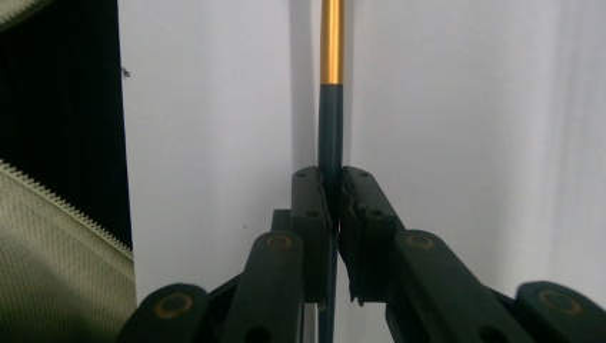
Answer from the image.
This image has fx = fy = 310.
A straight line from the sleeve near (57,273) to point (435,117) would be 184 mm long.
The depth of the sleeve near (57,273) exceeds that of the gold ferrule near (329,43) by 55 mm.
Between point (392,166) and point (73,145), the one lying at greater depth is point (73,145).
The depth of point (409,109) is 120 mm.
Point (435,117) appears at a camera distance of 120 mm.
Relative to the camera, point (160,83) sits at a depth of 118 mm.
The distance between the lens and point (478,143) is 122 mm.
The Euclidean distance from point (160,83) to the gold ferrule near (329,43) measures 67 mm.
